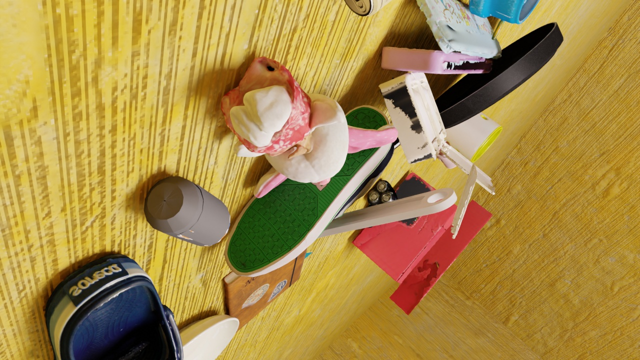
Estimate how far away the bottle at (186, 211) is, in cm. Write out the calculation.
Edge pixels: (147, 194), (228, 229)
Actual span across the view ≈ 7.6 cm
Span in the image = √((228 - 147)² + (229 - 194)²) = 88 px
Focal length ≈ 460 px
Depth = focal length · actual span / span in the image = 460 · 7.6 / 88 = 39.7 cm
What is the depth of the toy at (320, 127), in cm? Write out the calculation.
Edge pixels: (250, 64), (392, 143)
Actual span across the view ≈ 14.0 cm
Span in the image = √((392 - 250)² + (143 - 64)²) = 162 px
Depth = focal length · actual span / span in the image = 460 · 14.0 / 162 = 39.8 cm
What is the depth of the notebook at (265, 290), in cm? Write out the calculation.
Edge pixels: (228, 314), (305, 251)
Actual span across the view ≈ 16.4 cm
Span in the image = √((305 - 228)² + (314 - 251)²) = 99 px
Depth = focal length · actual span / span in the image = 460 · 16.4 / 99 = 76.2 cm
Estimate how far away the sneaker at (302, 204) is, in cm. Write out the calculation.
Edge pixels: (229, 267), (389, 123)
Actual span across the view ≈ 24.3 cm
Span in the image = √((389 - 229)² + (267 - 123)²) = 215 px
Depth = focal length · actual span / span in the image = 460 · 24.3 / 215 = 52.0 cm
